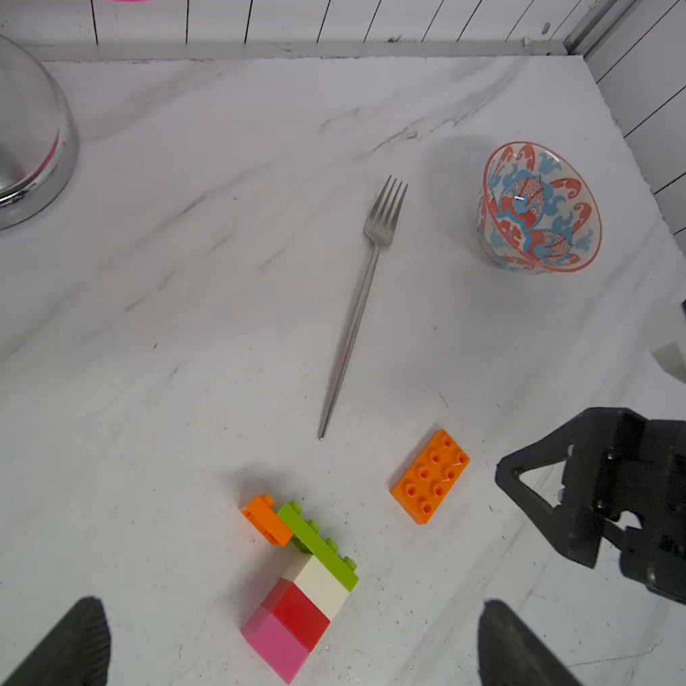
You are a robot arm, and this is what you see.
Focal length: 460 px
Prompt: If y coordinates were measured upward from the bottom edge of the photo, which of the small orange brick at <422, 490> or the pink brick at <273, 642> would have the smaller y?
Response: the pink brick

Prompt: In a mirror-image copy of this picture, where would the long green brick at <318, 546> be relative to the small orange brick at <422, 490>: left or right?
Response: right

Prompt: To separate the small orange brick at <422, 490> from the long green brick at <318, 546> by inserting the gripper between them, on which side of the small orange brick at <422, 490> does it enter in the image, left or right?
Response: left

